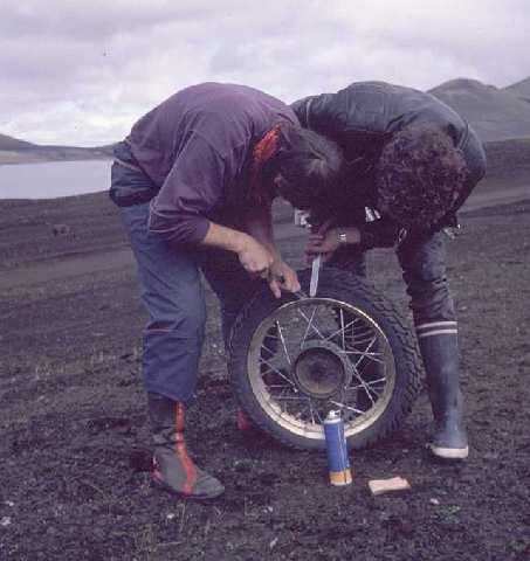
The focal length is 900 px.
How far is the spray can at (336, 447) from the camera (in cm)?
381.8
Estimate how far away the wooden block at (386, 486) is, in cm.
370.3
